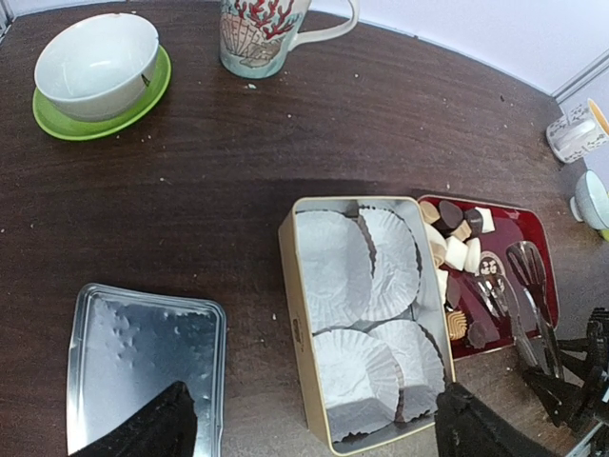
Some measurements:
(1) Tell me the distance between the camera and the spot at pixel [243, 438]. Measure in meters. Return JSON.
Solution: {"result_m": 0.213}
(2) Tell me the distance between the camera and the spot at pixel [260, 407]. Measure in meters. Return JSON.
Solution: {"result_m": 0.225}
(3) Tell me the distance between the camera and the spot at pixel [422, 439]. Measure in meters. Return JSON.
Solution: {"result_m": 0.253}
